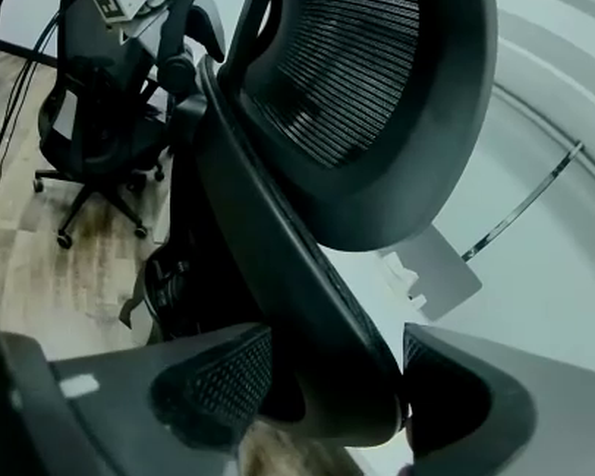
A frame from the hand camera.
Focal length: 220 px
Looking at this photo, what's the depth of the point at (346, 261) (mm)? about 665mm
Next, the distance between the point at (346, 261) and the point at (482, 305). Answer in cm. about 70.7cm
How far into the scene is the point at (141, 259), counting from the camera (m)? about 1.011m
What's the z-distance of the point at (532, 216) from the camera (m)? about 0.615m
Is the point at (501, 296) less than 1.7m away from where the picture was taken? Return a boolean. true
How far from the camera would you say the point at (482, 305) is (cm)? about 75.4cm
